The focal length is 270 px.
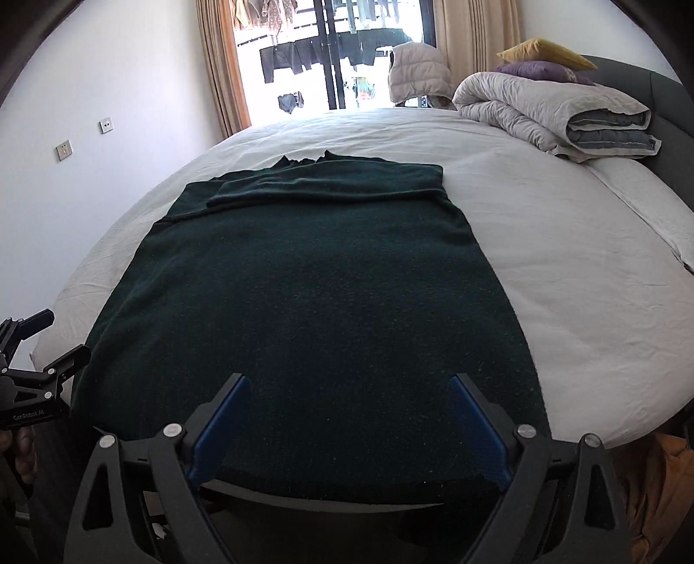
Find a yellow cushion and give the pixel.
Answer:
(546,50)

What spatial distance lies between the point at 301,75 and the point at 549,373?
400.6 centimetres

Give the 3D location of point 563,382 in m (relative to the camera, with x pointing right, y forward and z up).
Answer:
(0.166, 0.147, -0.061)

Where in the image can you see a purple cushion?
[538,70]

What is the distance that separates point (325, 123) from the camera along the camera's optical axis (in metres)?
0.926

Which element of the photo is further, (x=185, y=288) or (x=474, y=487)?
(x=185, y=288)

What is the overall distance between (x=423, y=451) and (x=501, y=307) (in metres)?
0.131

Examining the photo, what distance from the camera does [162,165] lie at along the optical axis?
1.416 m

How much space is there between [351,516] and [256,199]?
386 mm

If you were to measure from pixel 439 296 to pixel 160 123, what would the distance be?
219.5cm

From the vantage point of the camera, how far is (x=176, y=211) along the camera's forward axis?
0.378 metres

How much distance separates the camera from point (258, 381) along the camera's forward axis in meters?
0.169

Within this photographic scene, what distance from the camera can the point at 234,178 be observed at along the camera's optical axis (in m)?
0.460

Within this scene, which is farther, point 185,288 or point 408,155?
point 408,155

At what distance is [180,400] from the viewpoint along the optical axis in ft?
0.524

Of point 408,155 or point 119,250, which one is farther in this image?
point 408,155

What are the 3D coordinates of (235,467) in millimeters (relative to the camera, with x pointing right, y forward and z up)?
(-68, 131, -101)

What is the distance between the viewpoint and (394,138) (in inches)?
24.98

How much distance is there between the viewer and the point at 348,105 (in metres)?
2.228

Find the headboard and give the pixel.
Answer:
(676,113)
